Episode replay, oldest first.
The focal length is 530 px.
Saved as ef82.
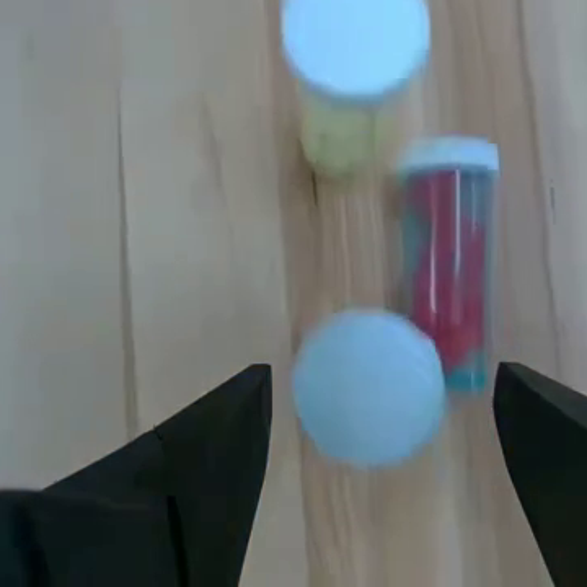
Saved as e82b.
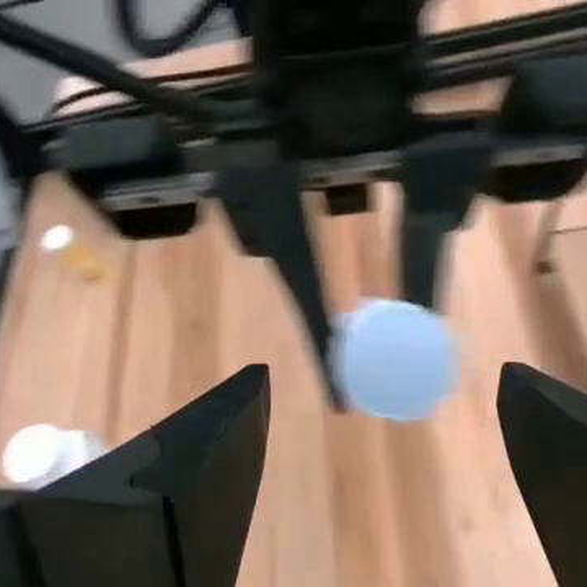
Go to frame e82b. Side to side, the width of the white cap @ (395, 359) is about 27 millimetres.
